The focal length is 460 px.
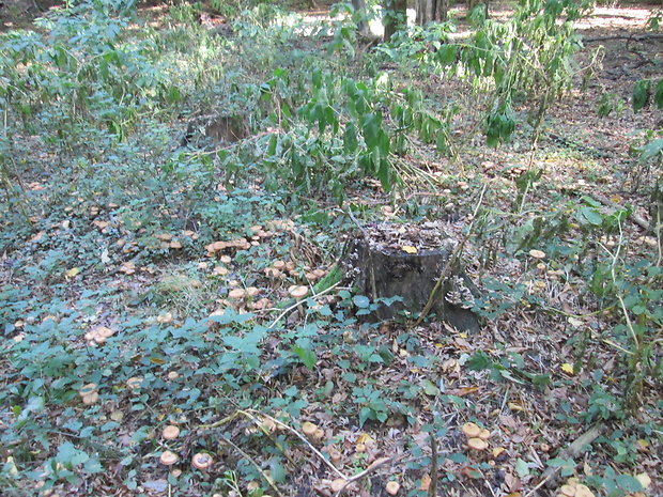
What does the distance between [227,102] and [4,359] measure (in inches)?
164

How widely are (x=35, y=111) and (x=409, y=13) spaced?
24.8ft

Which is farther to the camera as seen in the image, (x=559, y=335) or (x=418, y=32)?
(x=418, y=32)

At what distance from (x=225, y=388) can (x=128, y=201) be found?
8.62 feet

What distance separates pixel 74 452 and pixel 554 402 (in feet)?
7.64

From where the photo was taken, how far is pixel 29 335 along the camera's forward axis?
2.69m

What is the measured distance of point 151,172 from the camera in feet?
14.1

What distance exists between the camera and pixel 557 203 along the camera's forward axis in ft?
13.7

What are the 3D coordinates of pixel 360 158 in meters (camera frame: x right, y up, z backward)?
(0.24, 0.75, -3.84)

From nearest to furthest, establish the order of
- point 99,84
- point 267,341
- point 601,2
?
point 267,341, point 99,84, point 601,2

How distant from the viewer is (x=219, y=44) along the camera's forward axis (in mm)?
8602

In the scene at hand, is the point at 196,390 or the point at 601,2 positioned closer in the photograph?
the point at 196,390

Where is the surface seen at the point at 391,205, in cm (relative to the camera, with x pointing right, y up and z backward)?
(53, 37, -402)

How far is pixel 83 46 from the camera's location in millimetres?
5117

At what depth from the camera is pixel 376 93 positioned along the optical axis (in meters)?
4.36

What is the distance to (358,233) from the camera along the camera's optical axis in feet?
10.3

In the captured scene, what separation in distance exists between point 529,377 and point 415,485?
3.22 ft

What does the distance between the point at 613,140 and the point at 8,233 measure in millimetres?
6416

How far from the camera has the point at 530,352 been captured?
2.81 m

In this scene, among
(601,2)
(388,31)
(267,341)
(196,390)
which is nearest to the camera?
(196,390)

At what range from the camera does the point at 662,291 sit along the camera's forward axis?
7.50 feet

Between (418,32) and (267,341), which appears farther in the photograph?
(418,32)

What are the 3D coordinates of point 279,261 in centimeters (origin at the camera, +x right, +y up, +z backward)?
(-38, -9, -335)
